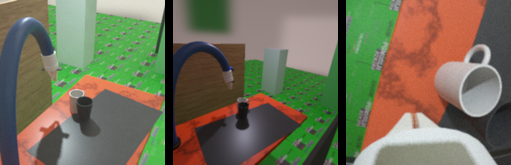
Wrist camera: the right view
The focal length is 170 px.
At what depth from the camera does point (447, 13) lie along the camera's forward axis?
0.308m

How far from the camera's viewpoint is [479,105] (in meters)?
0.271

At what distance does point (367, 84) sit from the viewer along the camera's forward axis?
92.9 centimetres

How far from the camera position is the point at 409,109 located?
315 mm

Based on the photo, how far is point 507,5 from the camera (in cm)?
35.1

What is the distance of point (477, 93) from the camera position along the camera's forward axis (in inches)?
11.90

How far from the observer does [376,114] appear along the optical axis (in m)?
0.297
